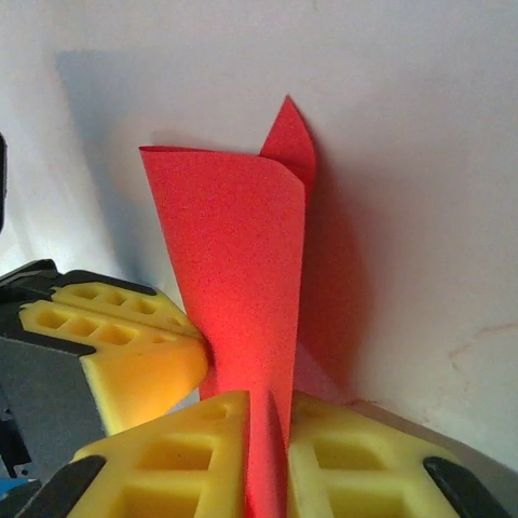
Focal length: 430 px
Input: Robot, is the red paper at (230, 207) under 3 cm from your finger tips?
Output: no
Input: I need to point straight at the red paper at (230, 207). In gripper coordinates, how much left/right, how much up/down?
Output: left: 0.8 cm, up: 3.8 cm
